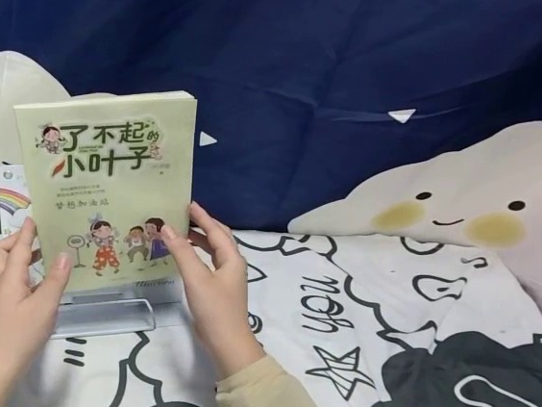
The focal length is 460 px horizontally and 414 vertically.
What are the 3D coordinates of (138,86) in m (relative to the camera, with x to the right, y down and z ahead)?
(-0.160, -0.159, 0.555)

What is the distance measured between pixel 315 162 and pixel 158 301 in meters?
0.280

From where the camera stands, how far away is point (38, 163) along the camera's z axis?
362 mm

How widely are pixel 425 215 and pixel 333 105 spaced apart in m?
0.277

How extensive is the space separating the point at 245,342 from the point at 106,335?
0.219 metres

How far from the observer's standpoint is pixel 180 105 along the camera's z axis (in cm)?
38.6

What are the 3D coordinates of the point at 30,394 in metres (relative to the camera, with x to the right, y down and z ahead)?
(-0.241, 0.217, 0.410)

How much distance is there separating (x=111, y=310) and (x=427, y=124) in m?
0.436

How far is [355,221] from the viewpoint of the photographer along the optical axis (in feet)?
2.475

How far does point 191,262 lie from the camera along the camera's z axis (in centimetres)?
36.7

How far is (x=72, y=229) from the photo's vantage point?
1.315 feet

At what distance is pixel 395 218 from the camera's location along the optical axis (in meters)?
0.761

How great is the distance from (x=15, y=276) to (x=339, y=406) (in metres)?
0.369

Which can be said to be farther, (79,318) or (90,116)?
(79,318)

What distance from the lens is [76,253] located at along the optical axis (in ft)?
1.356

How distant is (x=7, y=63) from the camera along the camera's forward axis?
0.489m

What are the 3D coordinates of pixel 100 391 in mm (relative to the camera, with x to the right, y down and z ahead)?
(-173, 217, 435)

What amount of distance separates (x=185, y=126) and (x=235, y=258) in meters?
0.132

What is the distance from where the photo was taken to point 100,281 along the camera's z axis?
0.447m
